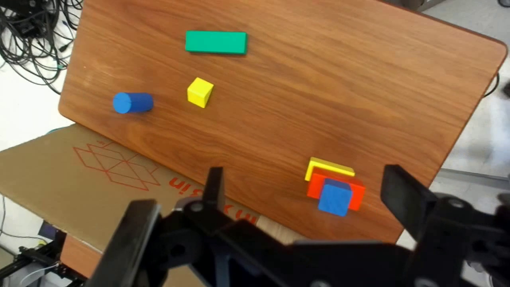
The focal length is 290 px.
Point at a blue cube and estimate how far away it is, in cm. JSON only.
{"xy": [337, 192], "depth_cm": 30.8}
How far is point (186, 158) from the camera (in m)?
0.47
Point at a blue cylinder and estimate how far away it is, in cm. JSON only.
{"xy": [130, 102], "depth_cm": 41.4}
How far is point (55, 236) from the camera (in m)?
1.52
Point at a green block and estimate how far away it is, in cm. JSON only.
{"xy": [218, 42], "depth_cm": 42.1}
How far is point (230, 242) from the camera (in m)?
0.09
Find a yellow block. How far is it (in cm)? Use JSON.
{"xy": [201, 87], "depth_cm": 43.7}
